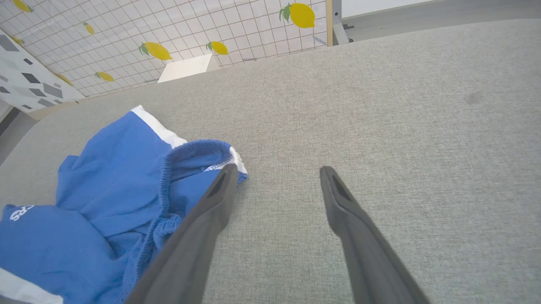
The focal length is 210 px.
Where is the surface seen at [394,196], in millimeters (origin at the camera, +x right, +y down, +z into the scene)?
(102, 38, 172)

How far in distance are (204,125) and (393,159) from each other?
22.1 cm

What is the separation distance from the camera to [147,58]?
34.67 inches

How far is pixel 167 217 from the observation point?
0.182 m

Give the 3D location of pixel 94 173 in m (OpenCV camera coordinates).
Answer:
(-0.213, 0.027, 0.246)

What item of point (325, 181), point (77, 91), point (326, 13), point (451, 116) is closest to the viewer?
point (325, 181)

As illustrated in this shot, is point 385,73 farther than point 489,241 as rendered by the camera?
Yes

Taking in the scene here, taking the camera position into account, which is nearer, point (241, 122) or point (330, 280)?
point (330, 280)

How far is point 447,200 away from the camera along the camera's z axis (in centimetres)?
16.2

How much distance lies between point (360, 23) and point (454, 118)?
89.6 centimetres

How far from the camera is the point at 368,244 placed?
0.066m

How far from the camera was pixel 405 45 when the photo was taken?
28.1 cm

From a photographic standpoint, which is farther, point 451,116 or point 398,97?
point 398,97

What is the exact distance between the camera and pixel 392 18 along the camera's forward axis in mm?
868

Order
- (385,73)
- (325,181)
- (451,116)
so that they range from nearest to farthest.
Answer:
(325,181)
(451,116)
(385,73)

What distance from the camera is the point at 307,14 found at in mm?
709

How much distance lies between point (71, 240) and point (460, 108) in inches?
15.86

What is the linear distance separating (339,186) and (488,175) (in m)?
0.165

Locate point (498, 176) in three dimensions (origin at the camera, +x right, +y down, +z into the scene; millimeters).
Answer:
(184, 21, 162)

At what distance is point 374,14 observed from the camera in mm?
863

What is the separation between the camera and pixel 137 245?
0.178 m

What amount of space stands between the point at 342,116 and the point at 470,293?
17.4 cm

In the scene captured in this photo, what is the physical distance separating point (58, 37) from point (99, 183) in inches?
39.51
